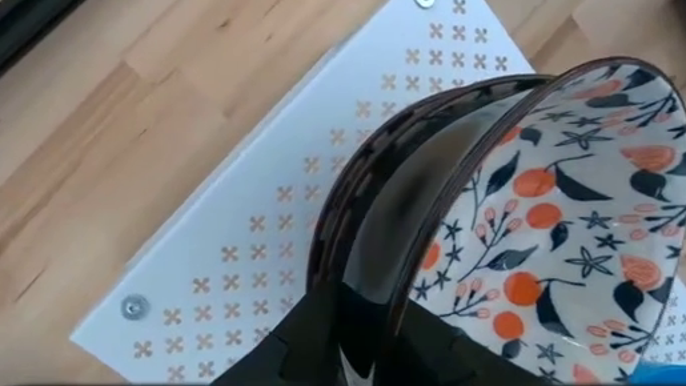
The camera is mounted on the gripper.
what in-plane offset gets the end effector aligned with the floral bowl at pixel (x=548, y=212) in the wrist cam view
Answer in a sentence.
In the plane perpendicular to the gripper's axis, the tool must move to align with the floral bowl at pixel (x=548, y=212) by 7.3 centimetres to the right and 0.8 centimetres up.
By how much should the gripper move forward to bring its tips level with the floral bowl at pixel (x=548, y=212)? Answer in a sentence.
Projected onto the approach axis, the distance from the fingertips to the floral bowl at pixel (x=548, y=212) comes to 5.0 centimetres.
